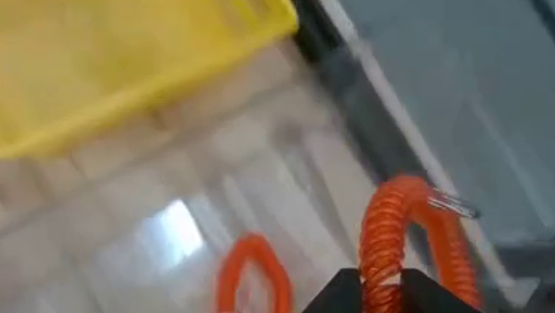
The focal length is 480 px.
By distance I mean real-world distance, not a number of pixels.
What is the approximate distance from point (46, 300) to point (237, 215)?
9.9 cm

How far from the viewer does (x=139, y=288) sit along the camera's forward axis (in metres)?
0.25

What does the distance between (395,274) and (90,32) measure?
229 mm

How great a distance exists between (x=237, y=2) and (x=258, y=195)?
106 mm

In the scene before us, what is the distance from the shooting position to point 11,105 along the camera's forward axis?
255mm

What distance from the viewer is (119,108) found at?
0.702 feet

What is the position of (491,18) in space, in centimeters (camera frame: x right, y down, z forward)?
(65.3, -42.0, 144.4)

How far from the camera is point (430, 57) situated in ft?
1.10

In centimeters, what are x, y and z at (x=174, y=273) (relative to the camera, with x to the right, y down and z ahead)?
(-5.2, 6.0, 25.3)

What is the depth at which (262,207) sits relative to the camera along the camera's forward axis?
0.27 meters

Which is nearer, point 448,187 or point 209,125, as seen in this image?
point 209,125

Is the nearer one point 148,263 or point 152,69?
point 148,263

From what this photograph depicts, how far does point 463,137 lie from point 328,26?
0.12 m

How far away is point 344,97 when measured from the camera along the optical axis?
30.5 cm

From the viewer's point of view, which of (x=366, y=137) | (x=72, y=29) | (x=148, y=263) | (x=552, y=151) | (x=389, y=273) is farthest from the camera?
(x=552, y=151)

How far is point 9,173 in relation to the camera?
24.8 cm

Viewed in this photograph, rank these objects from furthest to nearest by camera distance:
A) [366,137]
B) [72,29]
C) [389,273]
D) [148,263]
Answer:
1. [366,137]
2. [72,29]
3. [148,263]
4. [389,273]

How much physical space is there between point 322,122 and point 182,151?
0.09 meters

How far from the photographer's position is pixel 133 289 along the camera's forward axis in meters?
0.25

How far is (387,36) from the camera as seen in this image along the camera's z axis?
325mm

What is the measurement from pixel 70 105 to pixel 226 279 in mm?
119

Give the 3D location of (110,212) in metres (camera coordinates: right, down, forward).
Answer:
(-0.083, 0.029, 0.254)

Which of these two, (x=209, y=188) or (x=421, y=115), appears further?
(x=421, y=115)
